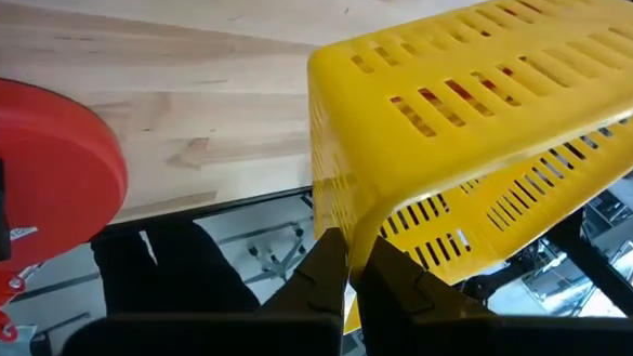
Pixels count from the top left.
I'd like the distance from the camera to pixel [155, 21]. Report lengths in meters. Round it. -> 0.19 m
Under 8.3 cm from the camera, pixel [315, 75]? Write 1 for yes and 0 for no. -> 0
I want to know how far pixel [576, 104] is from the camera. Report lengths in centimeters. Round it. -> 8 cm
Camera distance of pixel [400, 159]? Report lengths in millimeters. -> 71 mm
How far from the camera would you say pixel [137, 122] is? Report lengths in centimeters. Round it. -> 24 cm
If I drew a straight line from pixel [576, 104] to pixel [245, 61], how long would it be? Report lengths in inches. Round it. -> 8 in
